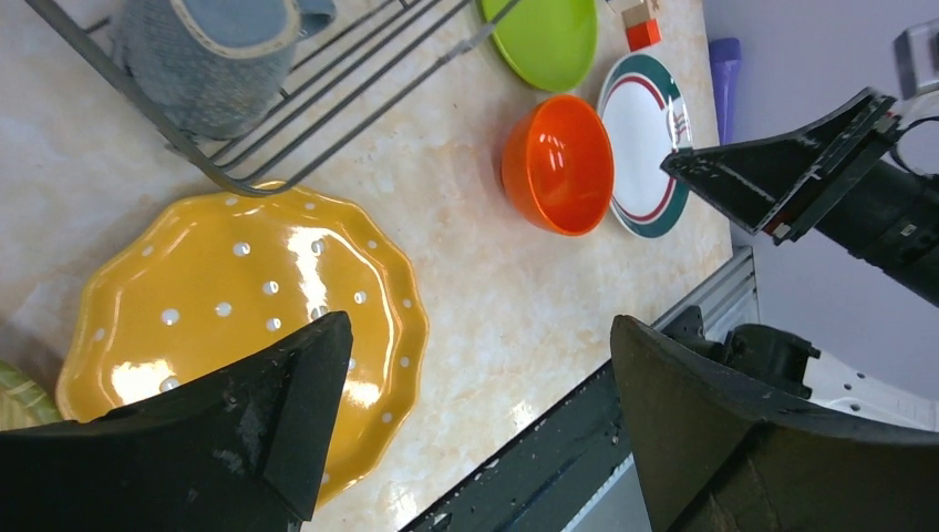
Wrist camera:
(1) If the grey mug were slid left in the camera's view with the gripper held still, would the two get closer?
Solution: no
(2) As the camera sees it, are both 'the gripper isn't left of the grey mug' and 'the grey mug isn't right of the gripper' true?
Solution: yes
